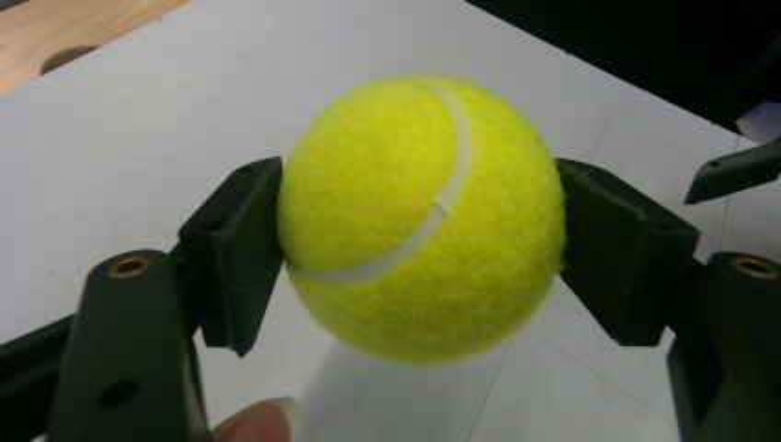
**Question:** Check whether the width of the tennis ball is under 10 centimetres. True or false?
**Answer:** true

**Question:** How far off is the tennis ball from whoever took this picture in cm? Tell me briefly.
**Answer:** Roughly 7.8 centimetres from the viewpoint.

